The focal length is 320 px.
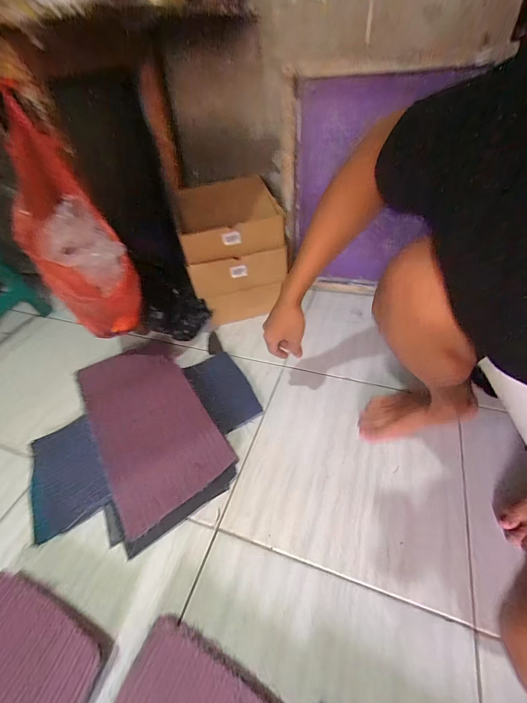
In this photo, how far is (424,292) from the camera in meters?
0.29

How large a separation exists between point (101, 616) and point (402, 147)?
0.75 meters

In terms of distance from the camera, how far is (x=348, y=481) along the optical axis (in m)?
0.62

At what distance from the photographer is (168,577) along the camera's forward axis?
1.705 feet

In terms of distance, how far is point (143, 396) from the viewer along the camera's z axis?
76.6cm

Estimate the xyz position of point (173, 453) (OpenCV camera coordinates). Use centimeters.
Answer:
(-18.5, 21.1, 66.0)

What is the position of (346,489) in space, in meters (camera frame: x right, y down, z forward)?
(0.158, 0.262, 0.608)

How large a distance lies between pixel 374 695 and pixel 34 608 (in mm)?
491

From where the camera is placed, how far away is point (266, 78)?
777 millimetres

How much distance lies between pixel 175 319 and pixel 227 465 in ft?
1.49

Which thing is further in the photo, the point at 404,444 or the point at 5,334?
the point at 5,334

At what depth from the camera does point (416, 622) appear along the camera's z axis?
1.521 ft

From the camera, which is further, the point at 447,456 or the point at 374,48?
the point at 374,48

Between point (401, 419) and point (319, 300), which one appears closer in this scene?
point (401, 419)

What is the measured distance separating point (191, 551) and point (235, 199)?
810 millimetres

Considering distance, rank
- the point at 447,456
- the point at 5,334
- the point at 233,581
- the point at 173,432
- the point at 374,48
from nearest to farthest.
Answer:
the point at 233,581
the point at 447,456
the point at 173,432
the point at 374,48
the point at 5,334

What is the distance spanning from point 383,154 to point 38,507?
0.81 meters

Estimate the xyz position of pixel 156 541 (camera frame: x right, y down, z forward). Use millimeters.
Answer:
(-187, 331, 559)

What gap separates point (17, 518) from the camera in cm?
60.6

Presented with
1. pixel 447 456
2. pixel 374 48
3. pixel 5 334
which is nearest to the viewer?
pixel 447 456

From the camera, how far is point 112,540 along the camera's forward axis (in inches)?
22.17

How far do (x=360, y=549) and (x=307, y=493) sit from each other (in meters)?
0.12

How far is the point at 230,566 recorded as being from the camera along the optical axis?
1.711 ft
